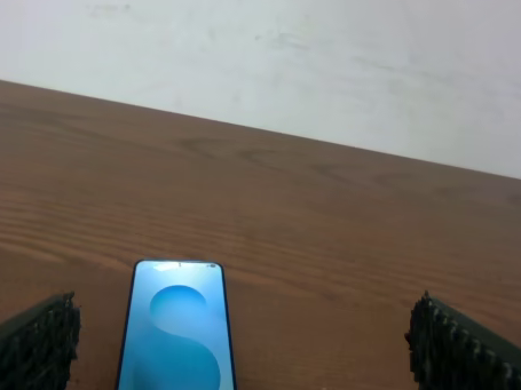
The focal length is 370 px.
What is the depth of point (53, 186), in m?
0.386
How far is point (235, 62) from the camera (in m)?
0.556
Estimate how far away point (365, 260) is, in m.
0.389
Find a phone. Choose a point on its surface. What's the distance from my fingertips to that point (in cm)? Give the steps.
Where the fingertips would meet: pixel (244, 316), depth ≈ 9.5 cm
Phone: pixel (178, 343), depth ≈ 25.7 cm
Forward = object depth − fingertip depth = 25.7 − 9.5 = 16.2 cm
Right of the fingertips ≈ -4.7 cm
Down from the fingertips ≈ 7.7 cm
Total distance = √(forward² + right² + down²) = √(16.2² + (-4.7)² + 7.7²) = 18.5 cm
